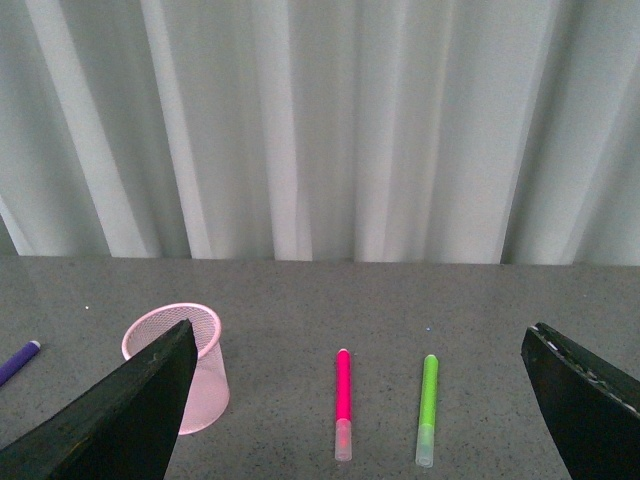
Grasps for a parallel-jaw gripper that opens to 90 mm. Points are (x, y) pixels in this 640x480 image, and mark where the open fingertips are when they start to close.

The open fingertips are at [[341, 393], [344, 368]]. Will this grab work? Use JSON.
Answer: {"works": false, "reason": "too_narrow"}

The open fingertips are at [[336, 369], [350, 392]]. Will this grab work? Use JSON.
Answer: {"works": false, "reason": "too_narrow"}

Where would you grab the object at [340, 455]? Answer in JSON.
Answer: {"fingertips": [[325, 400], [360, 401]]}

